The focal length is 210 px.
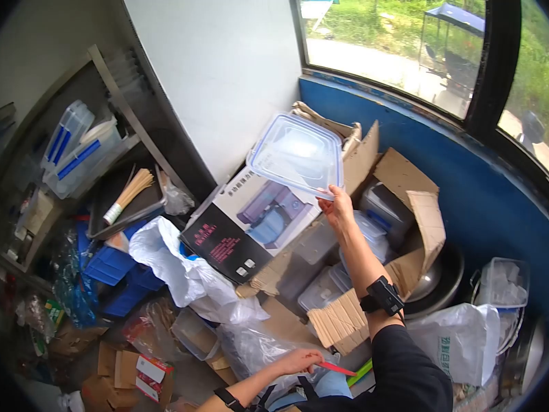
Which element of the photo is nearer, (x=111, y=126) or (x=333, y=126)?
(x=111, y=126)

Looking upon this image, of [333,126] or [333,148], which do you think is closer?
[333,148]

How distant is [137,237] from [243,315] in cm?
60.2

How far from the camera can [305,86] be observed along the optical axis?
1.079 metres

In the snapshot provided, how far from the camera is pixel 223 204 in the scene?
2.325 feet

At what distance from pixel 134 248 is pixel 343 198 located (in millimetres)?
762

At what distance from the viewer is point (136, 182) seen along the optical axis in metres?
0.786

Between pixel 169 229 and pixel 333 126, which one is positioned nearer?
pixel 169 229

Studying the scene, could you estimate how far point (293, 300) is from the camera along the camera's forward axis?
3.693 feet

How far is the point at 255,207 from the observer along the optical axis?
731 mm

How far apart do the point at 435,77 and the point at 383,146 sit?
1.408 m

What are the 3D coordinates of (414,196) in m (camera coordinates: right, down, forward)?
(0.543, -0.030, 0.689)

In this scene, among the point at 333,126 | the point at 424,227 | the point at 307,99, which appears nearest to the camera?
the point at 424,227

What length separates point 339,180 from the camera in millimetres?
539

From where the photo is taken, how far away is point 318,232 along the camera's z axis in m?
0.888

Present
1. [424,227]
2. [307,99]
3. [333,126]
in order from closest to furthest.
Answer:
1. [424,227]
2. [333,126]
3. [307,99]

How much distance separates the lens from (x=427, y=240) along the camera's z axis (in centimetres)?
58.0

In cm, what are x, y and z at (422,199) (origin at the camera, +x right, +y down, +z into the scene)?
(58.4, -1.8, 68.7)

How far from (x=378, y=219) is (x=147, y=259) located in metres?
1.090

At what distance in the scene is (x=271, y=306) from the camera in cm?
109.1

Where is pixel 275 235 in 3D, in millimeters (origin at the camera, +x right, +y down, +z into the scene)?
(5, 108, 773)

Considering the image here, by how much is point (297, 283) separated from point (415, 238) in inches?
27.76

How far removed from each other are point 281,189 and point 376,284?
48.2 centimetres
